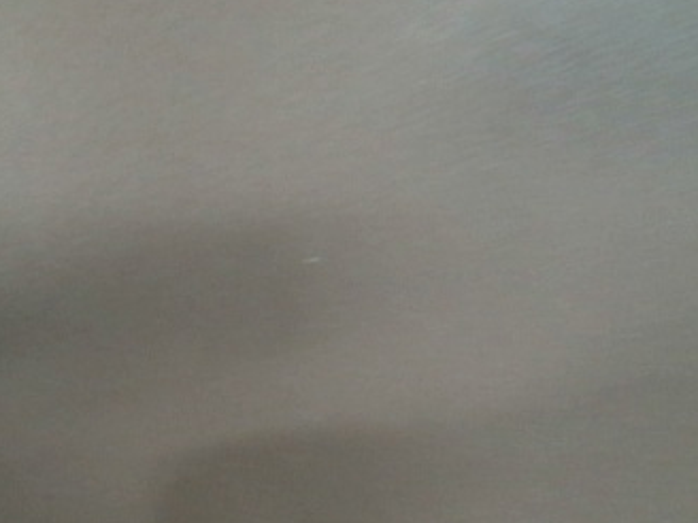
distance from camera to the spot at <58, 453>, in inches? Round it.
7

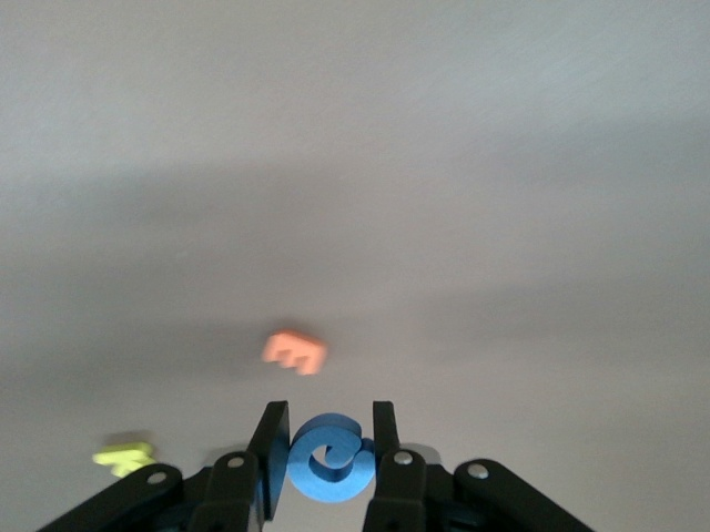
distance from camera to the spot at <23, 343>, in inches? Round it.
11

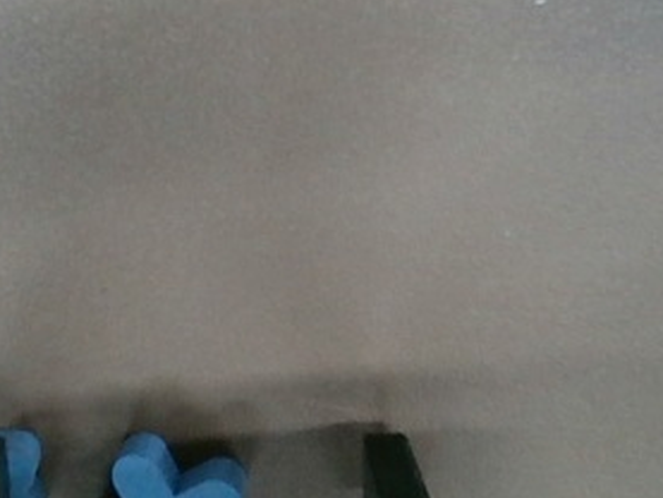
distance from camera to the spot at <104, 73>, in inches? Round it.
6

